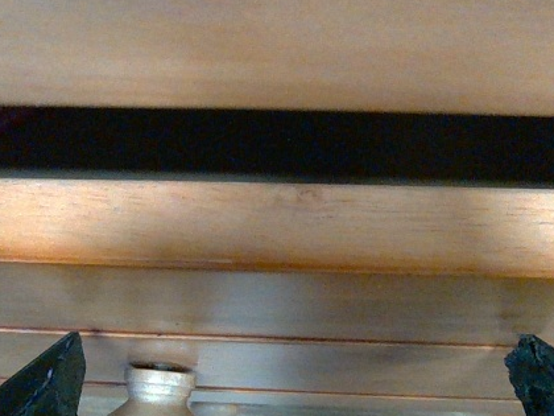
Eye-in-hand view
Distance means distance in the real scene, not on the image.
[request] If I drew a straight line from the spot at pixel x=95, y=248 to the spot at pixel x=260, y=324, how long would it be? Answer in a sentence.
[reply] Measured in 3D, the distance from the spot at pixel x=95, y=248 to the spot at pixel x=260, y=324 is 3.3 centimetres.
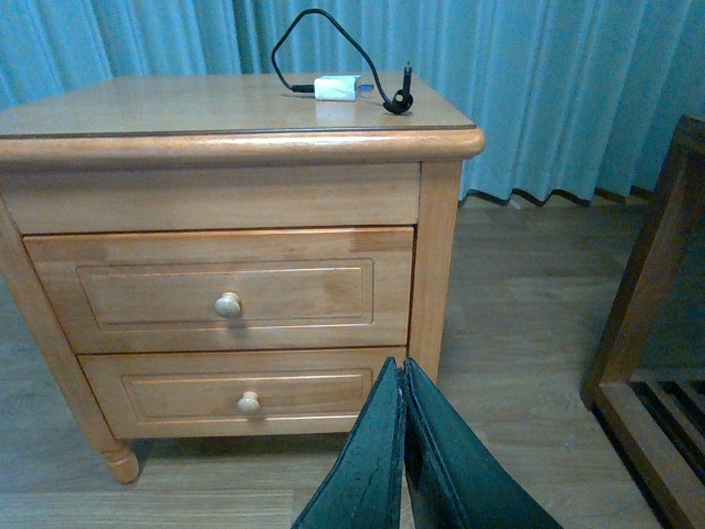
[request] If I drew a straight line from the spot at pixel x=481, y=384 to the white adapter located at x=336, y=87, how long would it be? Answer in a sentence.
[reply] Measured in 3D, the distance from the spot at pixel x=481, y=384 to the white adapter located at x=336, y=87 is 56.2 centimetres.
